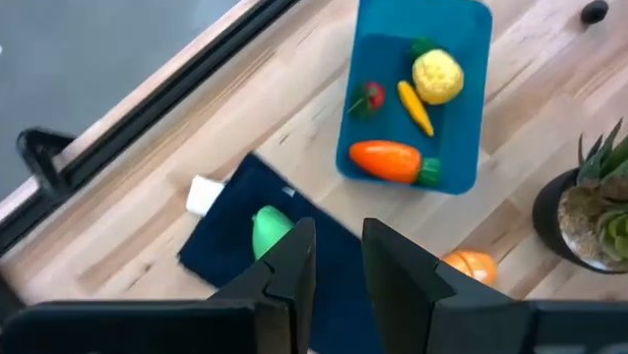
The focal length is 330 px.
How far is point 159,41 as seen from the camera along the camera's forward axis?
1.257 meters

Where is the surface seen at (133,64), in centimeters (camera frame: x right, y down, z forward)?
(-68.7, -42.8, 124.4)

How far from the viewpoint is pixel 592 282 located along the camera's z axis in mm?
349

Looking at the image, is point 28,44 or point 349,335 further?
point 28,44

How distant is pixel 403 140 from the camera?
35.7cm

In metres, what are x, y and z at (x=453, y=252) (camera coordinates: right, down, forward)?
(0.147, 0.079, 0.344)

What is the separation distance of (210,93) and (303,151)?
0.120m

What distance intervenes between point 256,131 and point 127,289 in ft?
0.700

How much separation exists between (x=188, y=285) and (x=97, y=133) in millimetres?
189

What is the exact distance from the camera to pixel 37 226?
1.124 ft

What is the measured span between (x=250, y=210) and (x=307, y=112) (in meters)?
0.122

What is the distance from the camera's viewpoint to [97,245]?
1.129 feet

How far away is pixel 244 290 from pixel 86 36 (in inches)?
61.81

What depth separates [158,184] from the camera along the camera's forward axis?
0.351 meters

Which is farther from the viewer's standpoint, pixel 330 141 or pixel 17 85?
pixel 17 85

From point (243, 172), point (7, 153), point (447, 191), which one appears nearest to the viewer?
point (447, 191)

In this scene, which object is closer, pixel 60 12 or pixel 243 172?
pixel 243 172

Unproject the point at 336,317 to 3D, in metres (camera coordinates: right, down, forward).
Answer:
(0.023, 0.141, 0.328)

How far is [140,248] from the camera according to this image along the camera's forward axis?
345 millimetres

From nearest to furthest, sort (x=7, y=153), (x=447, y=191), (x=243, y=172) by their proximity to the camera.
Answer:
(x=447, y=191) < (x=243, y=172) < (x=7, y=153)

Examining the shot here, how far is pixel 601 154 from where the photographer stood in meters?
0.277

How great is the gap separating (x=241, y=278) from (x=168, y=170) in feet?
1.053

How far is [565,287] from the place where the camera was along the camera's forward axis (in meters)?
0.348
